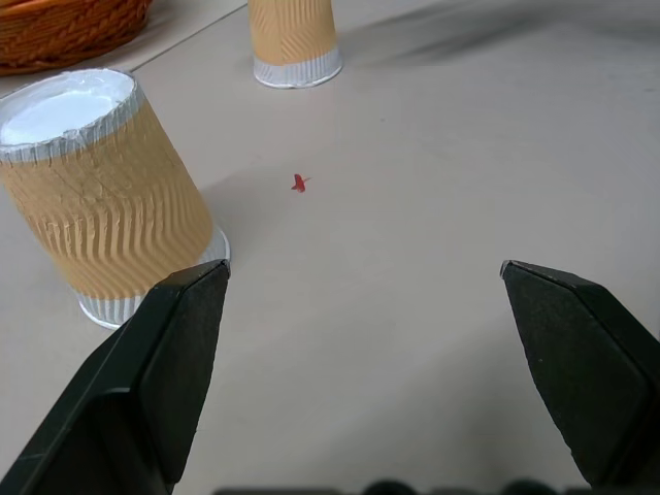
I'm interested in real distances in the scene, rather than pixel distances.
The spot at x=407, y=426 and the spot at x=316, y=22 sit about 275 mm from each other.
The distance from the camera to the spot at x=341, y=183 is 222 mm.
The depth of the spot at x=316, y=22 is 291 mm.
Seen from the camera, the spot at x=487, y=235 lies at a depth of 185 mm.
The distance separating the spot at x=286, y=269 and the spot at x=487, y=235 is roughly 93 mm.
